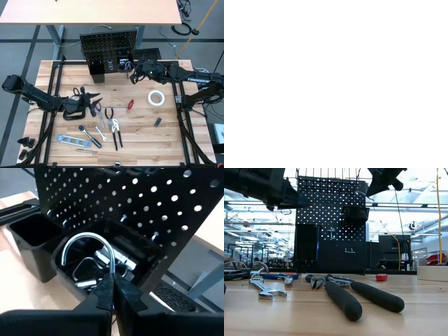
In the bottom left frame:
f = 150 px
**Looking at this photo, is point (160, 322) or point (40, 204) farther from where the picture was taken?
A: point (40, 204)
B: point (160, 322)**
A: point (40, 204)

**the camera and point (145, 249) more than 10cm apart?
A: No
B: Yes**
B: Yes

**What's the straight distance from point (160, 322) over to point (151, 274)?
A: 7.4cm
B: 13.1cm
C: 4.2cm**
B: 13.1cm

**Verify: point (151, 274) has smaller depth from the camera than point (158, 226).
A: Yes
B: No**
A: Yes

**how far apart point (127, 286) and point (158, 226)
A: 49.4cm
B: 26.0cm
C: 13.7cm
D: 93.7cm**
C: 13.7cm

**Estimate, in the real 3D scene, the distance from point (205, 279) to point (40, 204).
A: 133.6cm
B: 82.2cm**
A: 133.6cm

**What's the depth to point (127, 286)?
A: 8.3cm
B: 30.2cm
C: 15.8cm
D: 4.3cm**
A: 8.3cm

